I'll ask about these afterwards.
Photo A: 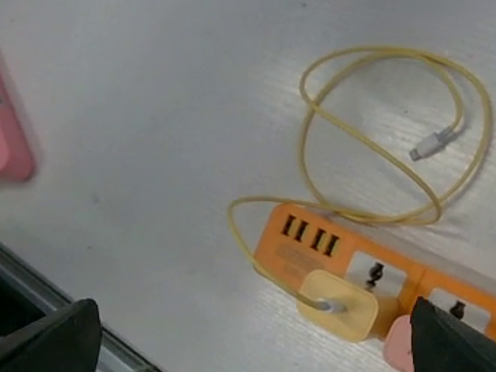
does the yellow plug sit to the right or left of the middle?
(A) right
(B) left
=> A
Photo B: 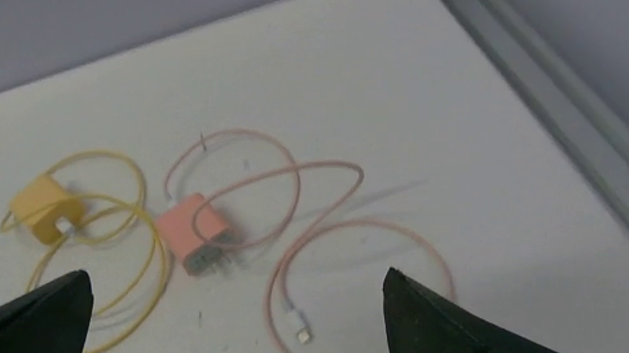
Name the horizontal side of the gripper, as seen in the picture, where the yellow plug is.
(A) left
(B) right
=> A
